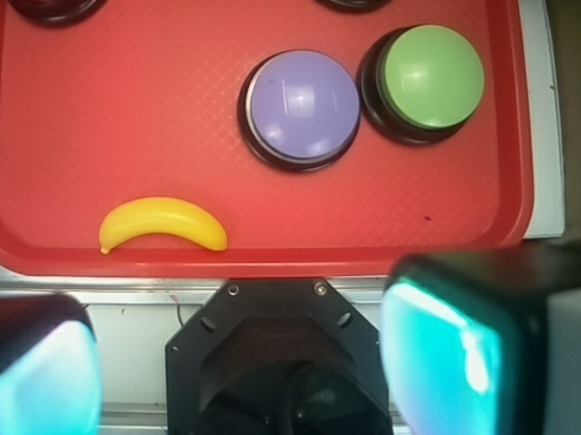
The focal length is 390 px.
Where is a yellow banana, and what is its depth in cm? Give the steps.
Location: (164, 225)
Endpoints: (99, 226), (219, 223)
Size in the image = sqrt((219 - 99)^2 + (226 - 223)^2) = 120 px
Real size ≈ 8.0 cm
Distance = focal length * real size / size in the image = 390 * 8.0 / 120 = 26.0 cm
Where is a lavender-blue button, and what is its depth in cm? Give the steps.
Location: (302, 107)
Endpoints: (301, 50), (301, 168)
Size in the image = 168 - 50 = 118 px
Real size ≈ 7.8 cm
Distance = focal length * real size / size in the image = 390 * 7.8 / 118 = 25.8 cm
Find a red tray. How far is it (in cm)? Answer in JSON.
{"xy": [145, 147], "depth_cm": 28.1}
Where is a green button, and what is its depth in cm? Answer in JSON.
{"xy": [432, 77], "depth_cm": 25.3}
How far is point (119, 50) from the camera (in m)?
0.283
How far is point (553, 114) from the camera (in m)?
0.296
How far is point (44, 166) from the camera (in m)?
0.277
